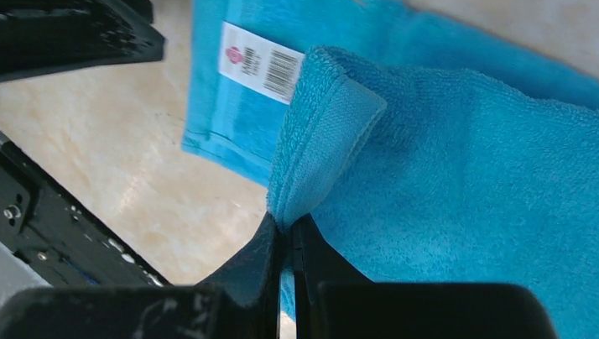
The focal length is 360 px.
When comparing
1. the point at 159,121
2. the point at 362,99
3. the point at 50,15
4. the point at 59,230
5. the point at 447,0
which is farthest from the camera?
the point at 59,230

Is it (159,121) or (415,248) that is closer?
(415,248)

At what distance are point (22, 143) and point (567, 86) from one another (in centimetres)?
38.2

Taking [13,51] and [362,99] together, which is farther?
[13,51]

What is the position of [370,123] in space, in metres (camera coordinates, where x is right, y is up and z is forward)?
(0.024, 0.015, 0.122)

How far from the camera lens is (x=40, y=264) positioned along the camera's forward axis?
35.6cm

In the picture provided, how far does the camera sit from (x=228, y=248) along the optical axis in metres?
0.27

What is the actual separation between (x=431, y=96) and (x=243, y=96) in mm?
100

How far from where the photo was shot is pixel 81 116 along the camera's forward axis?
0.27 metres

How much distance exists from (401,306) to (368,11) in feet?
0.51

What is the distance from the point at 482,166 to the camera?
0.531 feet

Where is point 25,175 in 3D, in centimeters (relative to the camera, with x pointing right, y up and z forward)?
(-24.1, -0.6, 31.7)

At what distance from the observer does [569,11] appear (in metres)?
0.15

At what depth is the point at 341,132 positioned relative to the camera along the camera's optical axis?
119mm

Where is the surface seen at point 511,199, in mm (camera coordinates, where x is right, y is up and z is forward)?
(97, -14, 165)

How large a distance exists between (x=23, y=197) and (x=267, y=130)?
0.823 feet

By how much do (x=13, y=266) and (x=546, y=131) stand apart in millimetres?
479

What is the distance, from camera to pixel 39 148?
0.30m

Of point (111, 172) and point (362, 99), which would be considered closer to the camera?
point (362, 99)

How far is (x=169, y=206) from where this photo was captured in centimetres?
27.3

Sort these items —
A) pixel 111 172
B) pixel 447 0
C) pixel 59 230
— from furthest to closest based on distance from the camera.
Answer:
1. pixel 59 230
2. pixel 111 172
3. pixel 447 0

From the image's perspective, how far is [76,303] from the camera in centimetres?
3.3

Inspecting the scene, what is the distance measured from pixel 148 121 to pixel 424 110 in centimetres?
18.3
